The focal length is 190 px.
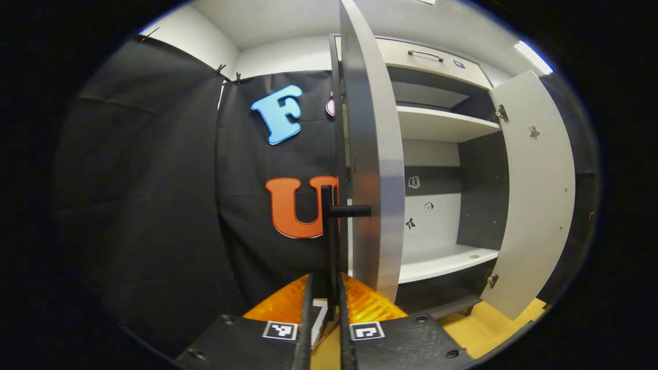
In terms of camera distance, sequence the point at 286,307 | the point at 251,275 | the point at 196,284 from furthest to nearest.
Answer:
the point at 251,275 > the point at 196,284 > the point at 286,307

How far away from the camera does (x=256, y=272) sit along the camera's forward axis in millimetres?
559

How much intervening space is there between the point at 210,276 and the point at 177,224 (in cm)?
23.6

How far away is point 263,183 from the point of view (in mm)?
594

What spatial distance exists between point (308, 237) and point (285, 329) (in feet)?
1.775

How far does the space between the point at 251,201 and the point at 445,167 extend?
604mm

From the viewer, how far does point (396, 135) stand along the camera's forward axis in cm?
11.2

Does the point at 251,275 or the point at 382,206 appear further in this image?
the point at 251,275

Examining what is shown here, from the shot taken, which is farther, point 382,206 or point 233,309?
point 233,309

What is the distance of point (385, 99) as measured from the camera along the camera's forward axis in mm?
113

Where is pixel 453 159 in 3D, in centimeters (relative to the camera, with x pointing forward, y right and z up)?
(41.3, 33.6, 8.4)

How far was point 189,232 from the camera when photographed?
0.434m

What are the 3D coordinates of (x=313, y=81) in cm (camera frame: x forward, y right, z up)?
(64.8, -6.6, 49.1)

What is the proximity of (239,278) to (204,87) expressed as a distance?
843 millimetres

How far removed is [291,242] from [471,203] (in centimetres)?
56.2

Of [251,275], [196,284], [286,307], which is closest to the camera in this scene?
[286,307]

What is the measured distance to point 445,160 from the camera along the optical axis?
0.414 meters

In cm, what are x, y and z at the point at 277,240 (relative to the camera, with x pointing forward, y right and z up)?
(57.8, -17.7, -21.2)

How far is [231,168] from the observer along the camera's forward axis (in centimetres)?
58.5

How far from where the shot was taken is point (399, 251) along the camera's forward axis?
0.109m

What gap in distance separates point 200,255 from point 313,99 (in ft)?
2.462

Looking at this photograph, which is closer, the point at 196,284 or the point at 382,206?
the point at 382,206

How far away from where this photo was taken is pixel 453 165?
41.3 cm
